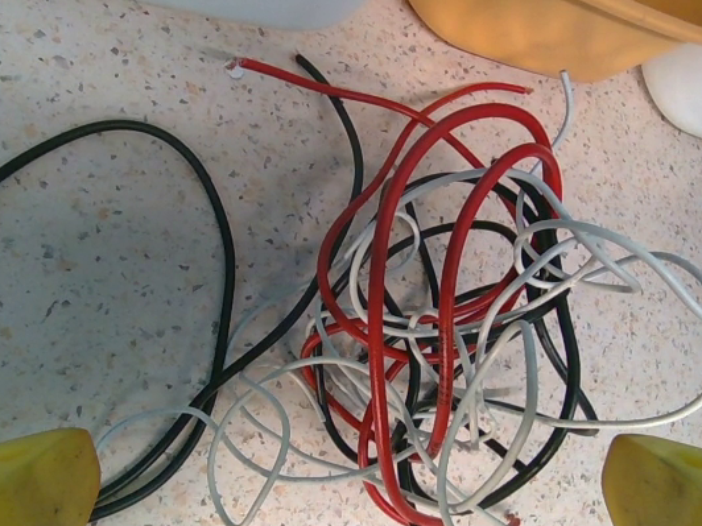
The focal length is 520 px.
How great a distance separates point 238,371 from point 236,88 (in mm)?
100

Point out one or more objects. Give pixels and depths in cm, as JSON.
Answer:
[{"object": "speckled beige table", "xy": [38, 288], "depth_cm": 14.6}, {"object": "orange plastic tray", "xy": [579, 11], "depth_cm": 19.1}]

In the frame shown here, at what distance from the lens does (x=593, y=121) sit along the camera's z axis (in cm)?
27.3

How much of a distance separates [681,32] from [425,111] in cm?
10.2

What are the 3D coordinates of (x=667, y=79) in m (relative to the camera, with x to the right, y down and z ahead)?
(0.172, -0.100, 0.282)

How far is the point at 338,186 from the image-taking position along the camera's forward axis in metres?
0.197

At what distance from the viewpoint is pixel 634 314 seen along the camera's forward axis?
26.1cm

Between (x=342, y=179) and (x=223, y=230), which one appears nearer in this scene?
(x=223, y=230)

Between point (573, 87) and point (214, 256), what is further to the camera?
point (573, 87)

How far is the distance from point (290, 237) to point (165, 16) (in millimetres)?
88

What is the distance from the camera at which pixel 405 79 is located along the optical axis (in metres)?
0.221

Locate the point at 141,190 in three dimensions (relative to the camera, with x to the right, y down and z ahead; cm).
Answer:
(-6.7, -2.3, 16.4)

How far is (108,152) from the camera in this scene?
16.2cm

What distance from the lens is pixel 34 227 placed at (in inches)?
5.85

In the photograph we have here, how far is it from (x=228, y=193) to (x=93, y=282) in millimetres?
53

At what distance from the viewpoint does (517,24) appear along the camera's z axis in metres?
0.206

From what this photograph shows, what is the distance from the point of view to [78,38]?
6.44 inches

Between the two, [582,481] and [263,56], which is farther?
[582,481]
